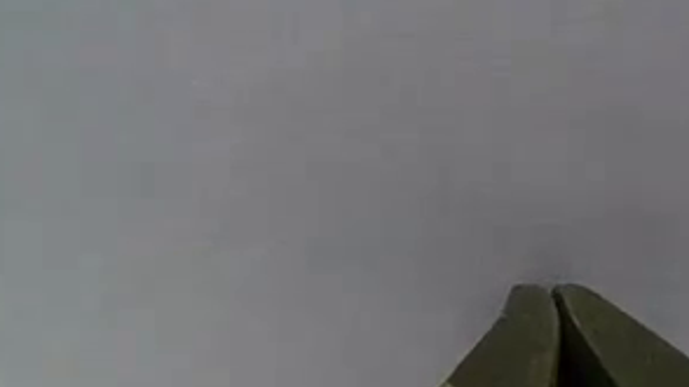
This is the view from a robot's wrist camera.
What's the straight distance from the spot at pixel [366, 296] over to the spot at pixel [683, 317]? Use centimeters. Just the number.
4
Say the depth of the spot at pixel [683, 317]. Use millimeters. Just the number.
96
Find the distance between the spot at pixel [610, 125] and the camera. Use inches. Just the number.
4
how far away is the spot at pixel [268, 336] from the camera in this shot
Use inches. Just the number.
5
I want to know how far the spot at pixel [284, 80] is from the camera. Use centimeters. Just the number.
11
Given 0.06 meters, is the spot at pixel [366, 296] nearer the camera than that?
nope
